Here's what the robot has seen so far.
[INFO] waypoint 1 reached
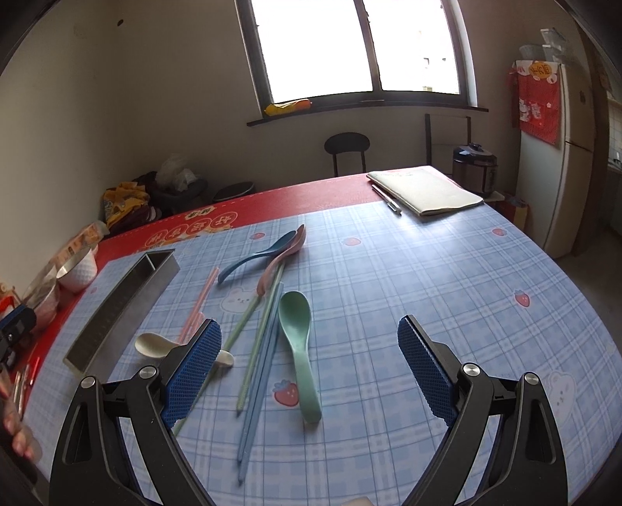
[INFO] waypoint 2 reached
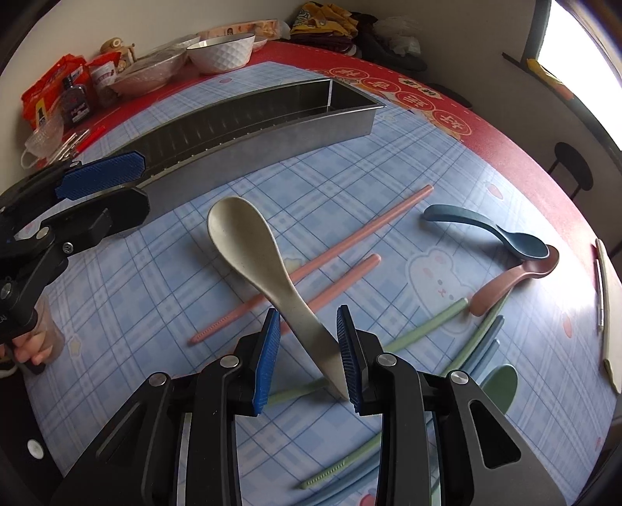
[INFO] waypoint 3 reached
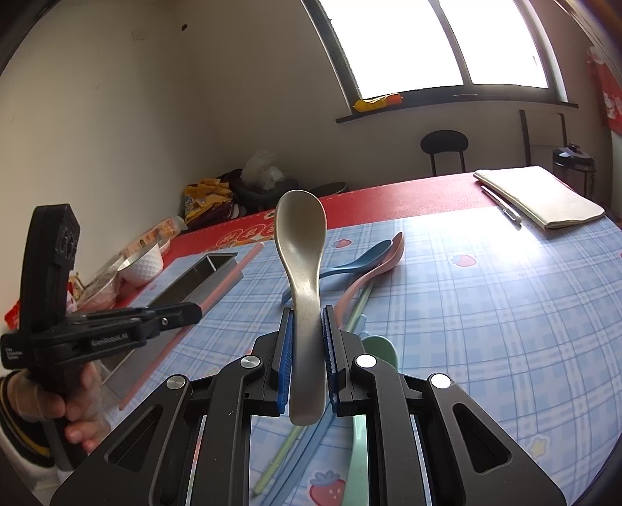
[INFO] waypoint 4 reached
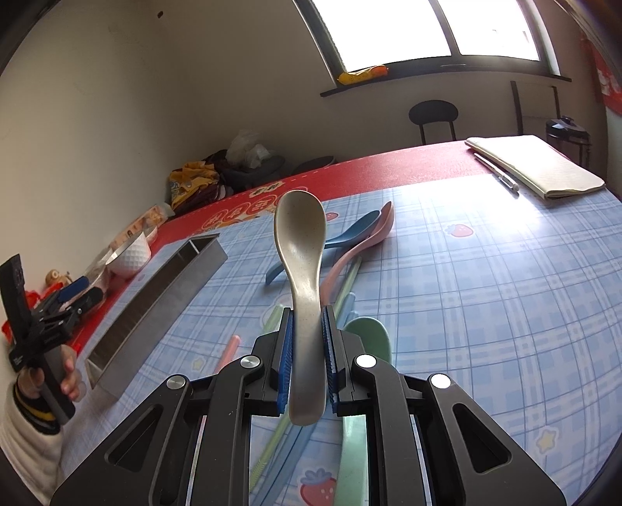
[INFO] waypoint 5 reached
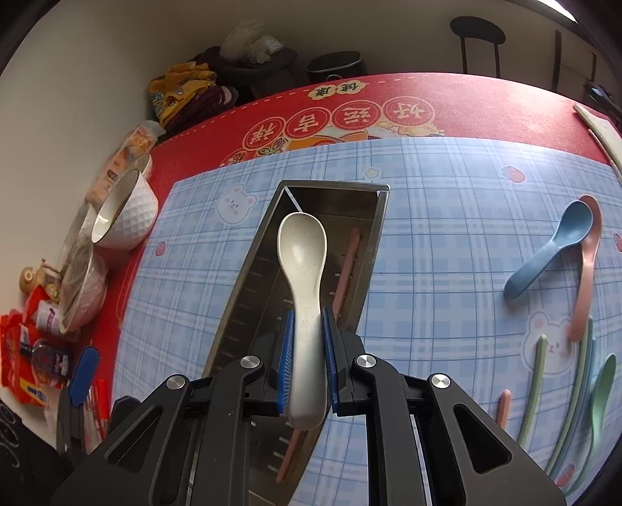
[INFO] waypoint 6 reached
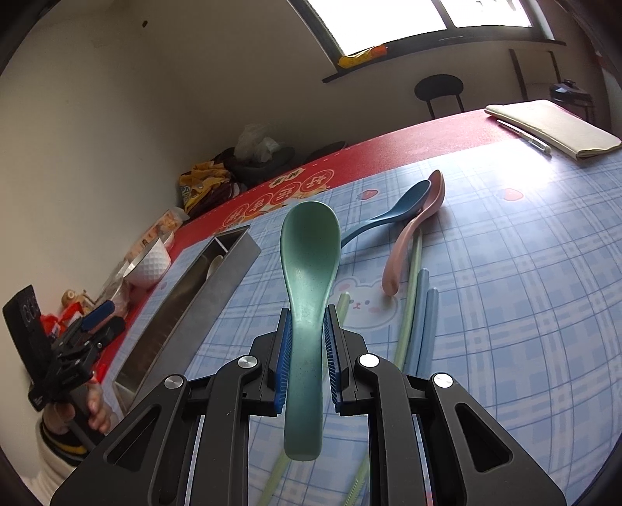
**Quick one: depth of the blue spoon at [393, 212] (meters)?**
0.224 m.

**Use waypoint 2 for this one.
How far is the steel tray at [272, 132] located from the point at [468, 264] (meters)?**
0.185 m.

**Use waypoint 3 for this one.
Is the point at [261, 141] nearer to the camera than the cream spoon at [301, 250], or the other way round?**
The cream spoon at [301, 250].

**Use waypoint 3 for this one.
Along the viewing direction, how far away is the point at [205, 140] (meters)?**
1.248 m.

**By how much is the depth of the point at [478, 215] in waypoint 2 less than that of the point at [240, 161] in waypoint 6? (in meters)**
0.926 m.

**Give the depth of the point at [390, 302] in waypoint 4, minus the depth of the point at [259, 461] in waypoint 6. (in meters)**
0.066 m.

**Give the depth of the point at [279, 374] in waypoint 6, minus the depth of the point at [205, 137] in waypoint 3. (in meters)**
-1.177 m.

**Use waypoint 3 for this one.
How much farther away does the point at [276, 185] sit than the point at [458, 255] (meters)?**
0.928 m.

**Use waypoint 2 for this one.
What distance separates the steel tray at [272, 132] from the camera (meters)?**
0.167 m.

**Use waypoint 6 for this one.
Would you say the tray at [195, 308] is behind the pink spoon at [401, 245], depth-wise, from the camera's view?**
Yep.

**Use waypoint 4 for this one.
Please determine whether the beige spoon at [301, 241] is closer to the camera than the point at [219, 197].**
Yep.

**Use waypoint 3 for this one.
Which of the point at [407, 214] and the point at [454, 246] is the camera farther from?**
The point at [407, 214].

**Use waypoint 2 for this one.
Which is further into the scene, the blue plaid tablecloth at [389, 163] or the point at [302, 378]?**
The blue plaid tablecloth at [389, 163].

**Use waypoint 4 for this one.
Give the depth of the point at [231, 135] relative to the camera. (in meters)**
1.240 m.

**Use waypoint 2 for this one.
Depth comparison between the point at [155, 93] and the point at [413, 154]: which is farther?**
The point at [155, 93].

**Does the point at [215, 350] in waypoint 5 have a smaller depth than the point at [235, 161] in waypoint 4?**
Yep.

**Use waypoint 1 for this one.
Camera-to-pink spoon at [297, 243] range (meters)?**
0.366 m.

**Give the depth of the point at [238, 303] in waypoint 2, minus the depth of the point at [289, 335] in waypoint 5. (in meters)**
0.042 m.

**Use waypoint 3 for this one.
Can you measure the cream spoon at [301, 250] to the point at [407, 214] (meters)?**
0.285 m.

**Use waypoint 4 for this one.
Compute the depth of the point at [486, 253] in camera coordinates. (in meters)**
0.173 m.

